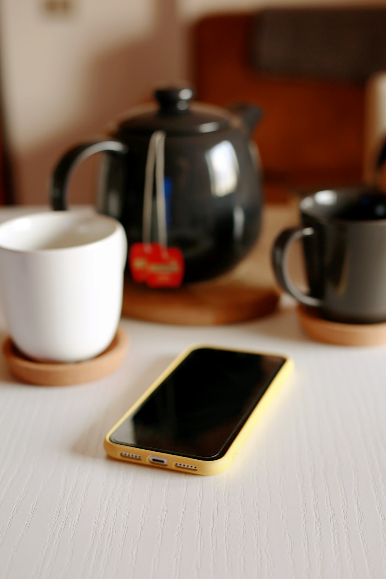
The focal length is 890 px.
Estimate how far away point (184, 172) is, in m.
0.727
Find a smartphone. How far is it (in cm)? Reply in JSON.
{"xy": [198, 410], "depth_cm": 60.3}
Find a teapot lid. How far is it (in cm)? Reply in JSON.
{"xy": [176, 114], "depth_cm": 74.7}
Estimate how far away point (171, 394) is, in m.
0.621
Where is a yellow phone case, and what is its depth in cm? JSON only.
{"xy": [187, 461], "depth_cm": 55.8}
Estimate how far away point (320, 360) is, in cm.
67.9
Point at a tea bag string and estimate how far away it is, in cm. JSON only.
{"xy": [159, 188], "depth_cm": 73.0}
